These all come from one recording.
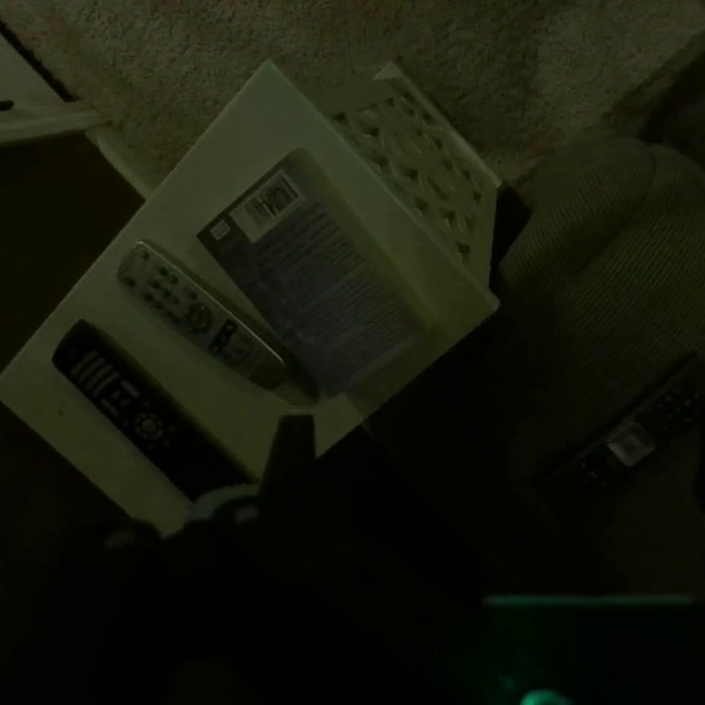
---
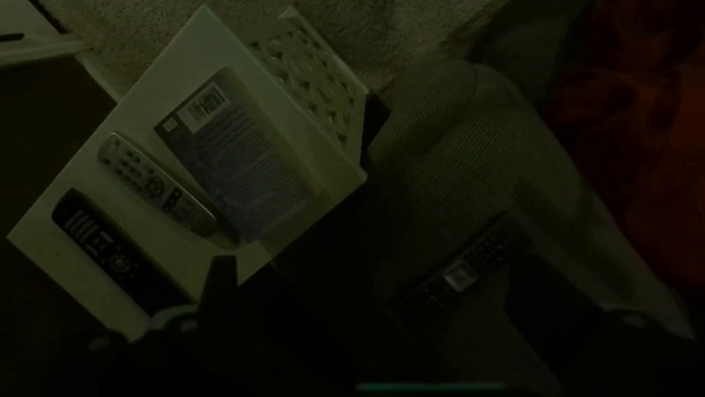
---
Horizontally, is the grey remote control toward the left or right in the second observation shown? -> left
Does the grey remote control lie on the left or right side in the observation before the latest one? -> left
